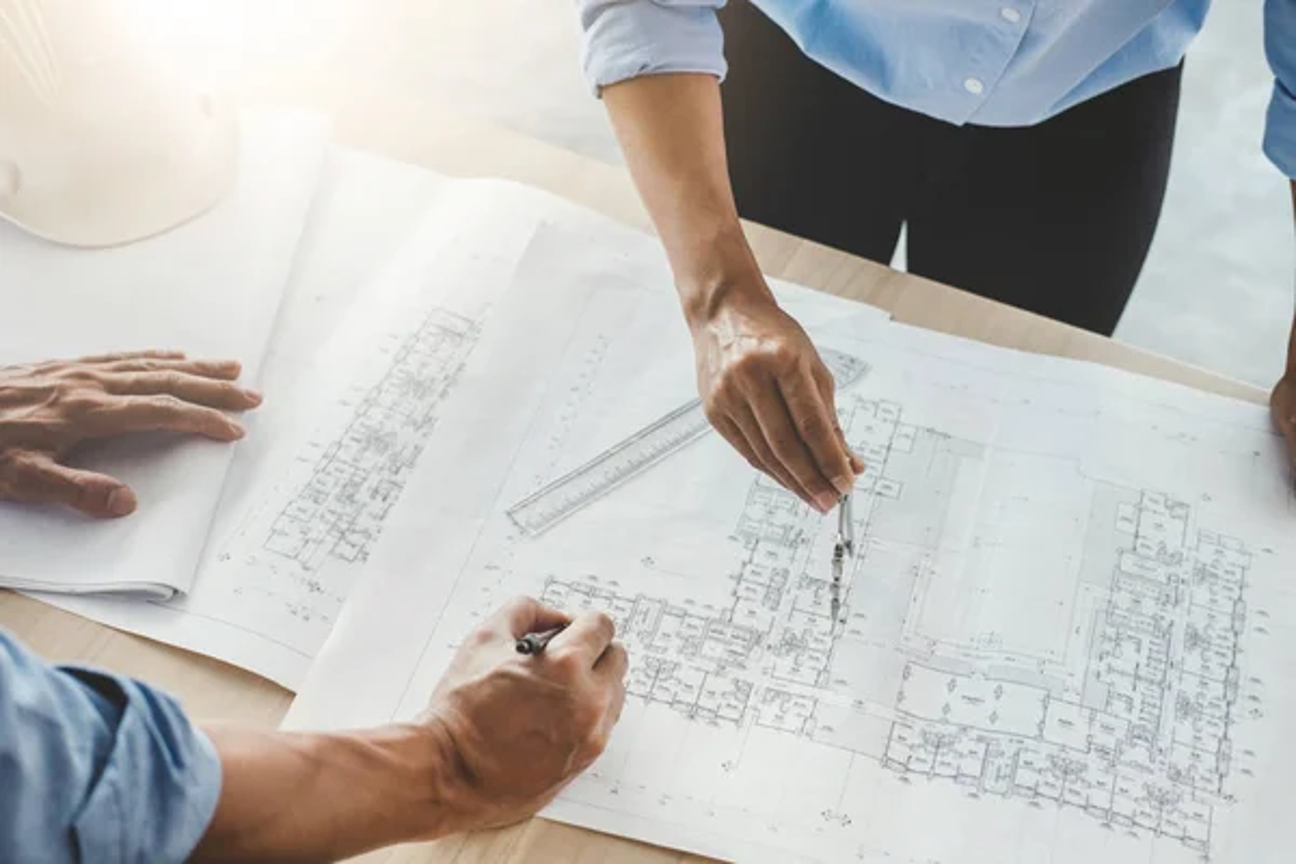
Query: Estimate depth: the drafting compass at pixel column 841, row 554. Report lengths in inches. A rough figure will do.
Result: 60 in
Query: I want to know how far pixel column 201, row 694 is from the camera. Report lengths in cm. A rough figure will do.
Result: 146 cm
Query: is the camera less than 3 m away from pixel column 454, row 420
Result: Yep
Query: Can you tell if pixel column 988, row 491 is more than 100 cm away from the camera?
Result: Yep
